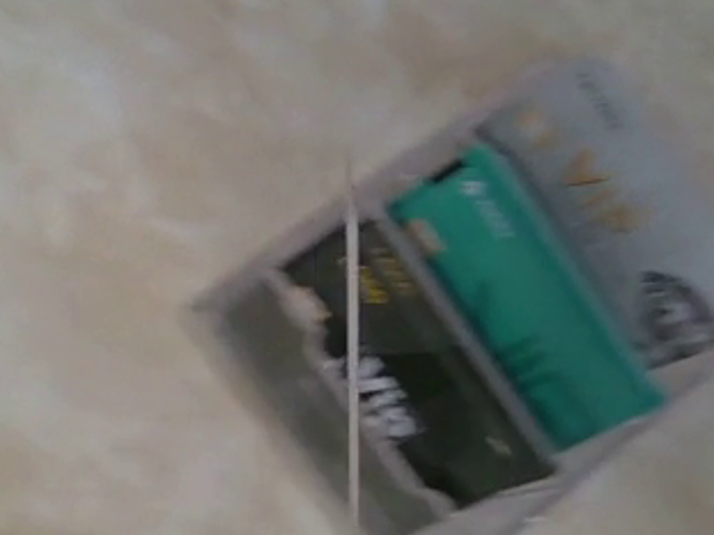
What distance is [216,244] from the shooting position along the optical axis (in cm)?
28.1

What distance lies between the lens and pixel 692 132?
13.81 inches

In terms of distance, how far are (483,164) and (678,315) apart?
0.243 feet

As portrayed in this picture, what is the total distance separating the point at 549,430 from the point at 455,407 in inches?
1.27

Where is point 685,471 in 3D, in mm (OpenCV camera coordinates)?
(119, 74, 325)

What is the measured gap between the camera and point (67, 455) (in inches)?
10.10

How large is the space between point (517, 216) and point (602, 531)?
12.8 centimetres

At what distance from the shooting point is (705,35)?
1.186 feet

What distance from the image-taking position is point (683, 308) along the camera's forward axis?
0.855 ft

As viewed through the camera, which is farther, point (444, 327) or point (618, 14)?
point (618, 14)

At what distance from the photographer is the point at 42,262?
263mm

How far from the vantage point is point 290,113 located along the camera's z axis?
297 mm

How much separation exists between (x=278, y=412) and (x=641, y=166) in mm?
128

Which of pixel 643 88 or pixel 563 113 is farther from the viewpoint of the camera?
pixel 643 88

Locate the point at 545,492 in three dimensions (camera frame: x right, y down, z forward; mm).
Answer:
(54, 64, 256)

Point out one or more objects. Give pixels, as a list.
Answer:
- clear case [503, 313]
- thin credit card [352, 377]

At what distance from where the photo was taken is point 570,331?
0.251 m

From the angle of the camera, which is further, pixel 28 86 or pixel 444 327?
pixel 28 86
